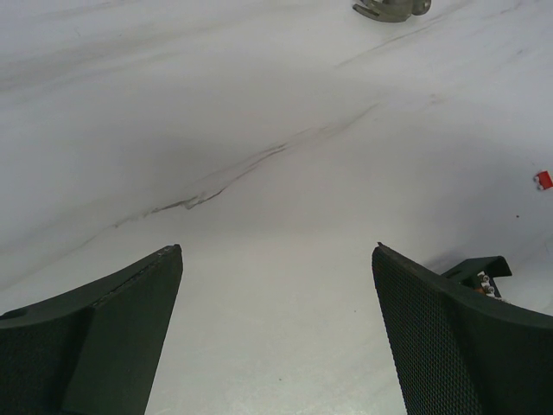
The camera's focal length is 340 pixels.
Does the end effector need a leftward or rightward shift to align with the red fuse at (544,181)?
Right

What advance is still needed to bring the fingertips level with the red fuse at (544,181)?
Around 0.171m

